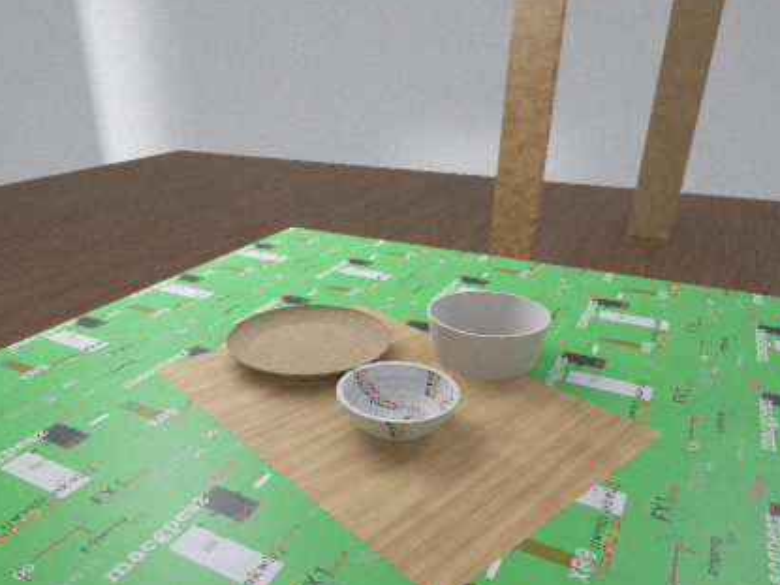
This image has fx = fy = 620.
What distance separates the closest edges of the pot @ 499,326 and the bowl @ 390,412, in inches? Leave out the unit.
1.8
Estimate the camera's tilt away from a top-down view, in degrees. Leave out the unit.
69
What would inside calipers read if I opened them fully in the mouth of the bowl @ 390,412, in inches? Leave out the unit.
3.4
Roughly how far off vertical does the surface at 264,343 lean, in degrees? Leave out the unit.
89
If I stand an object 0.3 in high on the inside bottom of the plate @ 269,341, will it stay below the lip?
yep
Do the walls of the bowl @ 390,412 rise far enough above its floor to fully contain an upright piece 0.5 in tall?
yep
